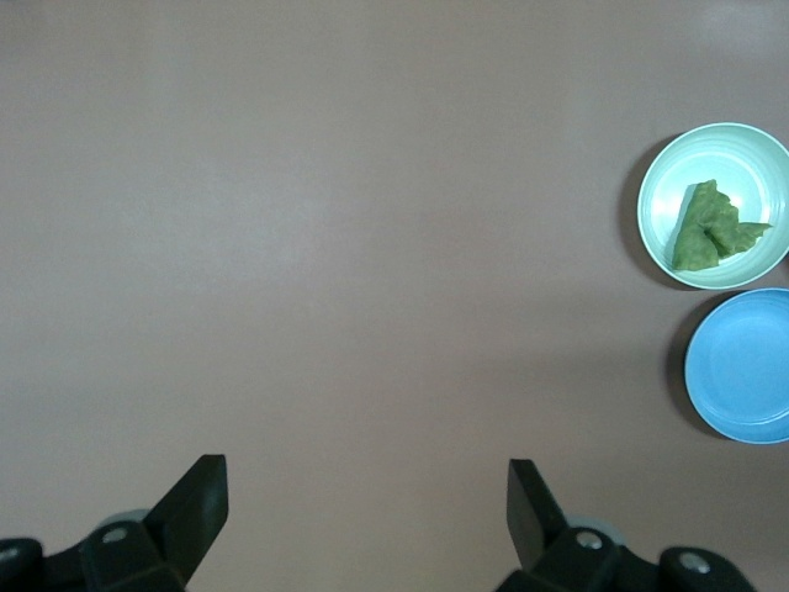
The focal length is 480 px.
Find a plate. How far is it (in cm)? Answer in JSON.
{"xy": [672, 179], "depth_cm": 58.8}
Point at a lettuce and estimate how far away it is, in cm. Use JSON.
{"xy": [707, 227], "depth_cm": 57.8}
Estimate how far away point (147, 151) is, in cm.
60.5
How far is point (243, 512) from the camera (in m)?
0.65
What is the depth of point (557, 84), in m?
0.59
